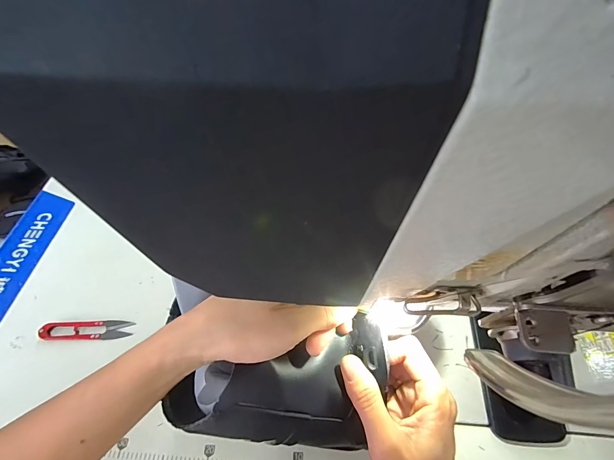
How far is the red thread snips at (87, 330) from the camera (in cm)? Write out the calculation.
Edge pixels: (37, 335), (132, 333)
Real span: about 12.8 cm
Apparent span = sqrt((132 - 37)^2 + (335 - 333)^2) = 95 px
Focal length: about 320 px
Depth = focal length * real span / apparent span = 320 * 12.8 / 95 = 43.1 cm
